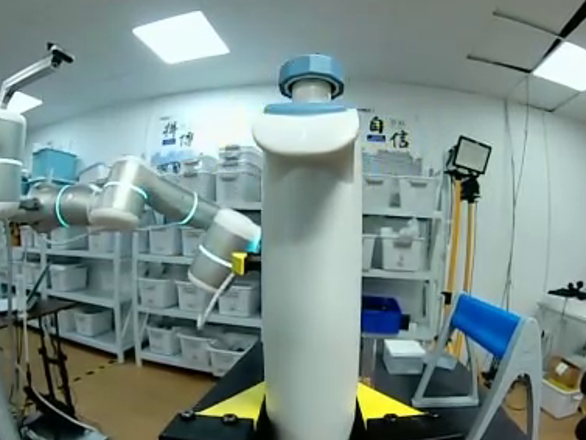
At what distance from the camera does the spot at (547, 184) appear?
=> 2.42 meters
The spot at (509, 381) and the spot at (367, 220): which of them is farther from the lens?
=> the spot at (367, 220)
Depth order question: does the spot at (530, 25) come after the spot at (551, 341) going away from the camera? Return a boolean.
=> false
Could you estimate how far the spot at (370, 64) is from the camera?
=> 2.53 meters
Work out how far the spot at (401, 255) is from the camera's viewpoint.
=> 2.06 meters
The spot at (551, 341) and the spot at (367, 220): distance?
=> 2.09 meters
